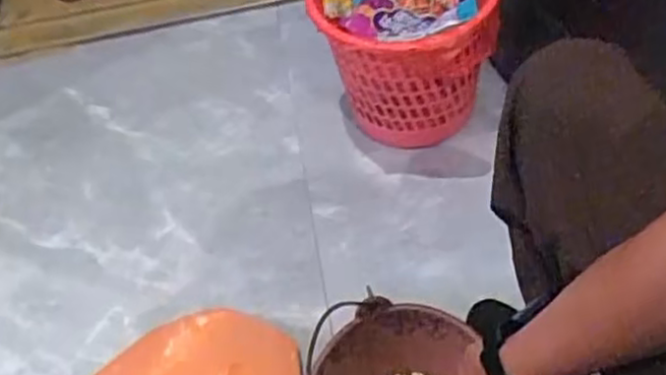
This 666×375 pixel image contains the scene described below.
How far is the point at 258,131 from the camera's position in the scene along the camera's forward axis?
122.2 cm

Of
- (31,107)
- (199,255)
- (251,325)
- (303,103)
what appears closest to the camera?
(251,325)

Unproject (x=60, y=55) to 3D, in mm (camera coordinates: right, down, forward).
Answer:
(-533, -262, 1455)

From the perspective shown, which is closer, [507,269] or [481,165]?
[507,269]

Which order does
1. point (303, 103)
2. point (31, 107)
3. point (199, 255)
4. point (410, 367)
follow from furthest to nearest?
point (31, 107)
point (303, 103)
point (199, 255)
point (410, 367)

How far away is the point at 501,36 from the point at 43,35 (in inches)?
37.95

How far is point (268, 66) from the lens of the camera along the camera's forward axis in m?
1.290

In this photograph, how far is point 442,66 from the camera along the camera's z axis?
0.968 meters

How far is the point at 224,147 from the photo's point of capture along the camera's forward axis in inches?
47.98

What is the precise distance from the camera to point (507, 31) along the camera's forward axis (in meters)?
1.045

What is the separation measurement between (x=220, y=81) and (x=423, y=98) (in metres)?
0.440

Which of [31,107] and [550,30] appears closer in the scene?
[550,30]

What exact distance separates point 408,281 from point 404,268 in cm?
2.4

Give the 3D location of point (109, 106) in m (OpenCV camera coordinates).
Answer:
(-0.394, -0.146, 1.314)

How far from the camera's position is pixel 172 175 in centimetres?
117.8

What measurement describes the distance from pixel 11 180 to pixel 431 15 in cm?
74.4

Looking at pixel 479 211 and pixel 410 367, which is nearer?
pixel 410 367

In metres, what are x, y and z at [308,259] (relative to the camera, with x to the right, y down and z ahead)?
(-0.033, 0.102, 1.046)

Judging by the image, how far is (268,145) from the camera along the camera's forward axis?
1.197 m

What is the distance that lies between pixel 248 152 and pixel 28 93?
19.53 inches

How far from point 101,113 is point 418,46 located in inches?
25.30

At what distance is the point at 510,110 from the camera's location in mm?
629

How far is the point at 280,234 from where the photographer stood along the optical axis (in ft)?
3.590
